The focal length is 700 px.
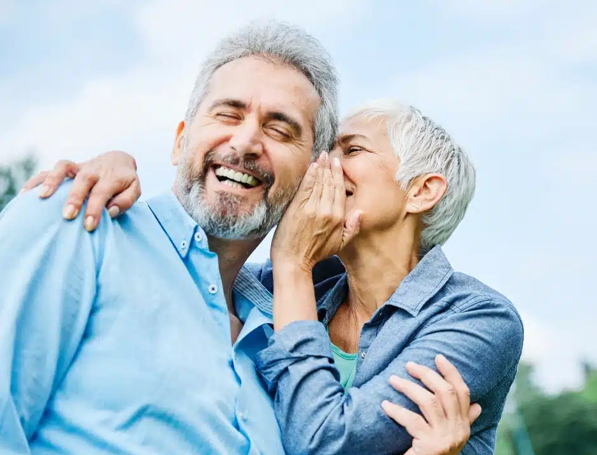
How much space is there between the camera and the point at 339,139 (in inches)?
144

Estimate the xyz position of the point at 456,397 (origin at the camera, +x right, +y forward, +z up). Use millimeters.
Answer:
(597, 2648, -645)

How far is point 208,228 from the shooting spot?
2948mm

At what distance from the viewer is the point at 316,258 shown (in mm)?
3291

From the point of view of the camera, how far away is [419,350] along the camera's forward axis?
110 inches

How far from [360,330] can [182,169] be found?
1128 mm

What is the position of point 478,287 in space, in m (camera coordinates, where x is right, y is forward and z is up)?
(0.80, 3.11, -0.26)

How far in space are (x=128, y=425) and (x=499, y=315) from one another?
160cm

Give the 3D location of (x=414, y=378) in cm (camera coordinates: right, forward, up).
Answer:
(45, 271, -59)

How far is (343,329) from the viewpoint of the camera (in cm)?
350

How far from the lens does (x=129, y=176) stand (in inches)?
98.8

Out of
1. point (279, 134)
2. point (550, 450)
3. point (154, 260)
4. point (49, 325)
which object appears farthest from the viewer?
point (550, 450)

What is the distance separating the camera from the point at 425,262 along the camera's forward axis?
329 centimetres

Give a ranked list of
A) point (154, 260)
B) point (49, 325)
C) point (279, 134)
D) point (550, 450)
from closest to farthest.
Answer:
point (49, 325) < point (154, 260) < point (279, 134) < point (550, 450)

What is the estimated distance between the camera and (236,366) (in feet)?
8.31

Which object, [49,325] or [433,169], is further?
[433,169]

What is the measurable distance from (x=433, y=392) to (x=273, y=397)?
64 cm

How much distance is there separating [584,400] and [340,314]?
4395 centimetres

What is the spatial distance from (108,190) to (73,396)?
68 cm

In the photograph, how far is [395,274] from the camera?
349 centimetres

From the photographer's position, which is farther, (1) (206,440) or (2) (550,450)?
(2) (550,450)

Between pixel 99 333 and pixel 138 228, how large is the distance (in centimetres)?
46

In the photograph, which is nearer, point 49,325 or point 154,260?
point 49,325
